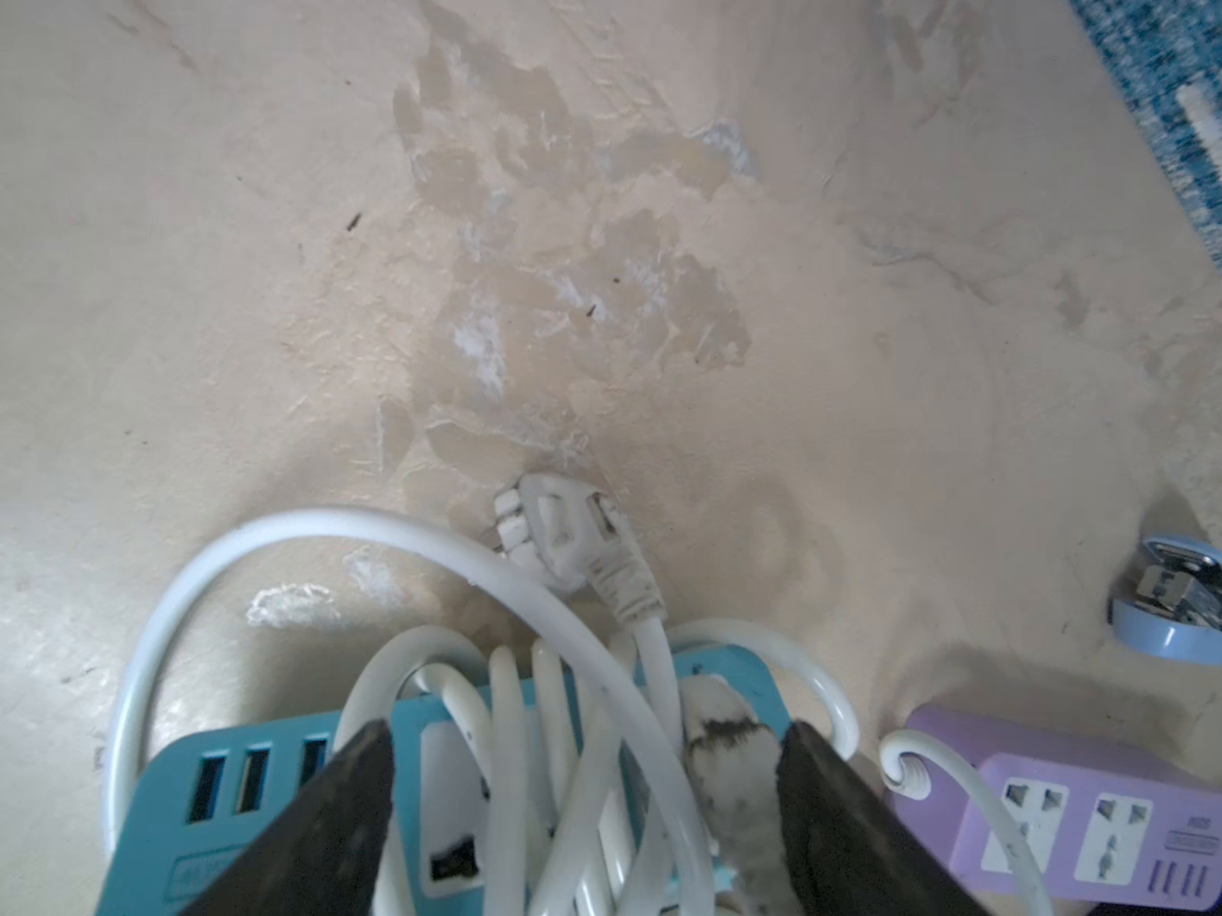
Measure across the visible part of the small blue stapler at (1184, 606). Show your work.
True size ≈ 4.8 cm
Opposite edges: (1170, 658), (1203, 541)
Size in the image = √((1203 − 1170)² + (658 − 541)²) = 122 px
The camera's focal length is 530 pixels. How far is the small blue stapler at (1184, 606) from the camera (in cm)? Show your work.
Depth = focal length × true size / size in the image = 530 × 4.8 / 122 = 20.9 cm
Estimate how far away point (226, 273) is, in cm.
14.1
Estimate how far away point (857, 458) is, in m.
0.20
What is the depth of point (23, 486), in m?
0.13
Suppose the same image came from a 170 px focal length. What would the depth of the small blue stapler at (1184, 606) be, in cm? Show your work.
Depth = focal length × true size / size in the image = 170 × 4.8 / 122 = 6.7 cm
